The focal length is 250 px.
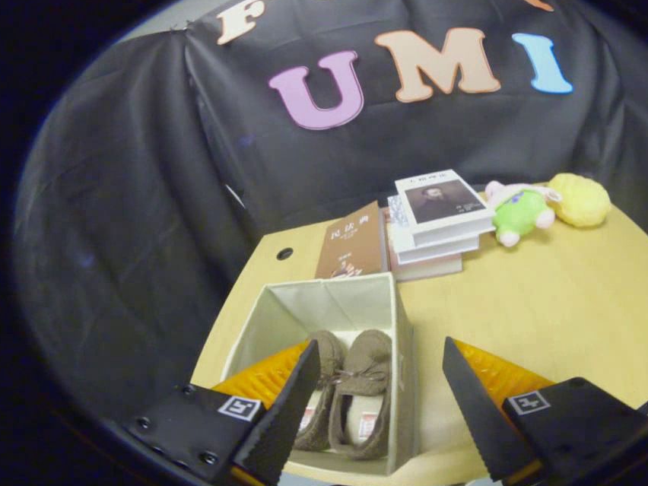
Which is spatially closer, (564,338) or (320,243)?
(564,338)

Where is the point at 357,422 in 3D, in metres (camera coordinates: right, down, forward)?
(0.026, 0.287, 0.262)

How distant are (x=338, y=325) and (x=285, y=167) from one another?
0.720m

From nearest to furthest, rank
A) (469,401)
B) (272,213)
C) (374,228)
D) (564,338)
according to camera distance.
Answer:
1. (469,401)
2. (564,338)
3. (374,228)
4. (272,213)

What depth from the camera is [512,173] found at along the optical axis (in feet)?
2.132

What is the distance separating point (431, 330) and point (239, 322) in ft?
1.485

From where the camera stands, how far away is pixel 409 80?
0.576 m

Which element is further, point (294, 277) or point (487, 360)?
point (294, 277)

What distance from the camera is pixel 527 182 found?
2.108 feet

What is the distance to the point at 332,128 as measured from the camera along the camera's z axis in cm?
76.1

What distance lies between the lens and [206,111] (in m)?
0.775

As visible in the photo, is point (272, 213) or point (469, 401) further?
point (272, 213)

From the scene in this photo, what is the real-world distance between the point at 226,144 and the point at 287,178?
30.2 cm

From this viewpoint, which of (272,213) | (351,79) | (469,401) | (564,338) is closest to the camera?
(469,401)

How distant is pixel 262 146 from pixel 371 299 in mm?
795

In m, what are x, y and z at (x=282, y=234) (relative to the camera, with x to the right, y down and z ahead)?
(-0.140, -0.032, 0.830)

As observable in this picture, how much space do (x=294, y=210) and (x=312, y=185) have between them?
15.3 centimetres

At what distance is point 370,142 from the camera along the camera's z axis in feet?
2.499

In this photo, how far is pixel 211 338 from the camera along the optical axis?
572 millimetres

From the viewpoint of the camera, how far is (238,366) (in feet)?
0.870

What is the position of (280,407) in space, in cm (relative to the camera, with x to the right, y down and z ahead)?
(-2.3, 7.3, 7.8)

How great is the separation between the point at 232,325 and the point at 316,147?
2.263 ft

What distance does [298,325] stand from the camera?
407 millimetres
